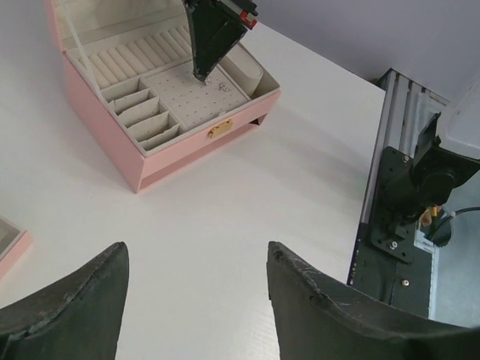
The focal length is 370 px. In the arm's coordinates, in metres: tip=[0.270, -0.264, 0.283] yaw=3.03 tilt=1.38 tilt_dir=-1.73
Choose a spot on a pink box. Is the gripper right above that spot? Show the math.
Pink box: pixel (160, 118)
Going straight down, the gripper lands at: (136, 341)
Error right in the image ~ 0.001 m
Error up in the image ~ 0.235 m
Image right, in the arm's axes = (cos(yaw), sin(yaw)) = (cos(3.03), sin(3.03)) = (-0.994, 0.111)
Image up, in the arm's axes = (-sin(yaw), cos(yaw)) = (-0.111, -0.994)
Move = error right * image right + error up * image up = 0.001 * (-0.994, 0.111) + 0.235 * (-0.111, -0.994) = (-0.027, -0.233) m
Target = tip + move = (0.270, -0.264) + (-0.027, -0.233) = (0.243, -0.497) m
Length of the move = sqrt((-0.027)**2 + (-0.233)**2) = 0.235 m
Lined up (within 0.02 m)? 0.235 >= 0.02, so no
